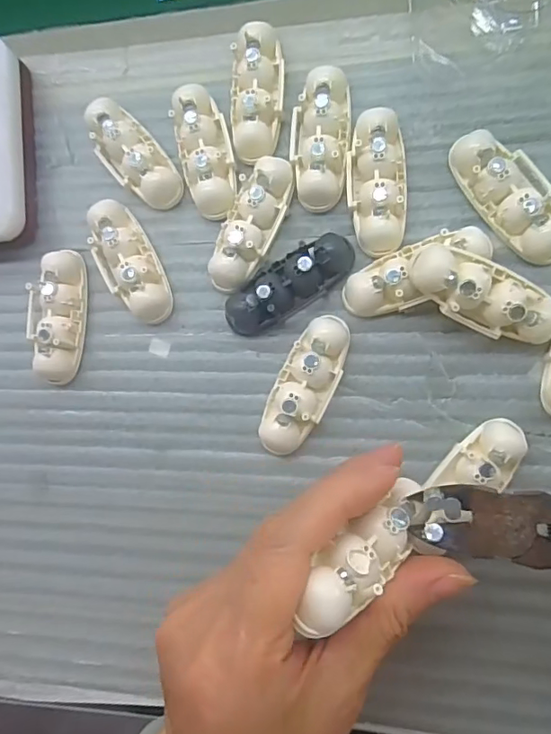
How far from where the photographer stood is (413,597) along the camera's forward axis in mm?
162

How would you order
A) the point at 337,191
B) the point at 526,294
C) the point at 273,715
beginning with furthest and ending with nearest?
the point at 337,191
the point at 526,294
the point at 273,715

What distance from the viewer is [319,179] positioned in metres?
0.228

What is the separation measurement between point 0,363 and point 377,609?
8.16 inches

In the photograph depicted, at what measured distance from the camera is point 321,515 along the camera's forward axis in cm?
15.1

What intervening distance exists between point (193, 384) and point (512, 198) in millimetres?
158

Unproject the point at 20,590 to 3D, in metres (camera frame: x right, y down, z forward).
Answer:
(-0.124, 0.109, 0.256)

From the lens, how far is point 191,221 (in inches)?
9.95

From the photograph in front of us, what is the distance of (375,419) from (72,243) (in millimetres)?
175

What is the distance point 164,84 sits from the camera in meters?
0.261

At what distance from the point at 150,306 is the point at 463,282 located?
13.5 centimetres

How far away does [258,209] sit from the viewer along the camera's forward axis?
0.762 feet

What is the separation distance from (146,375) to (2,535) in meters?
0.106

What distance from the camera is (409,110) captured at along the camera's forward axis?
0.776ft

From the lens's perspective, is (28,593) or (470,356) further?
(28,593)

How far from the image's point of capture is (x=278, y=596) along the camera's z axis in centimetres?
14.1

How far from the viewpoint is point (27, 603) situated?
0.256 m

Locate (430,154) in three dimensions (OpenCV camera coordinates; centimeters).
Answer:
(6.8, -9.4, 23.4)

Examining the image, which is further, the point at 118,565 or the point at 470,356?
the point at 118,565

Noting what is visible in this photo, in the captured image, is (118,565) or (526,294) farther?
(118,565)

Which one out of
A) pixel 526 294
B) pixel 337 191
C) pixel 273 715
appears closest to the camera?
pixel 273 715

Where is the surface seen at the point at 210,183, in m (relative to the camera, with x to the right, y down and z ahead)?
(-0.029, -0.082, 0.236)
